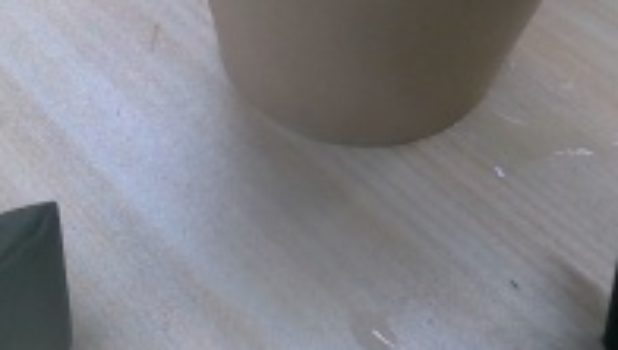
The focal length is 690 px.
Operator: How far is the point at [219, 42] from me, looking through this camera?
Robot: 0.122 m
Operator: Hey, which is nearer the camera, the point at [36, 320] or the point at [256, 48]?
Robot: the point at [36, 320]
Operator: please estimate depth for the point at [354, 238]
Robot: 0.111 m
Operator: Taking 0.059 m as the threshold, is the point at [326, 181] beyond it from the camera? Write 1 for yes and 0 for no.
Robot: 1
Operator: Judging from the image, how far is the point at [354, 238] from the point at [36, 320]?
Robot: 0.052 m
